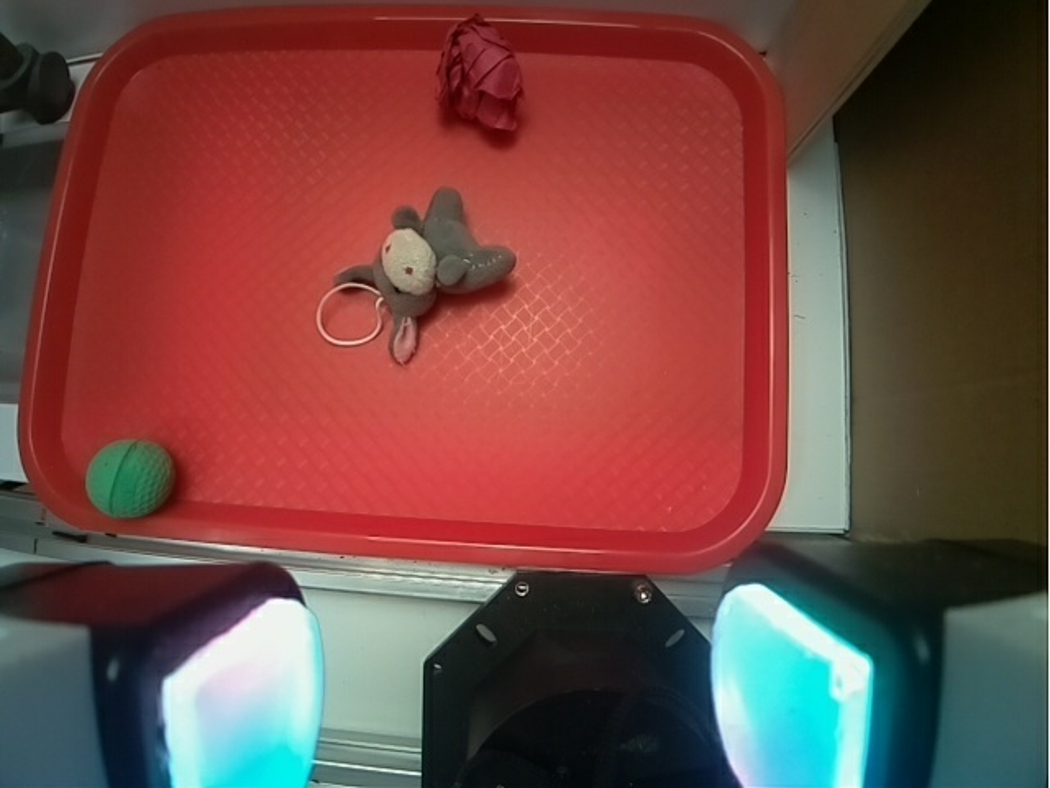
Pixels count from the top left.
Input: For the green ball at (130,476), is its width over 20 mm? Format: JSON
Output: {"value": true}
Input: Work out how far the green ball at (130,476) is from the camera's viewpoint. (Unit: millimeters) Format: JSON
Output: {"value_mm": 266}
Input: At what distance from the camera does the red tray at (655,511) appear (millimeters)? Format: JSON
Output: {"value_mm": 291}
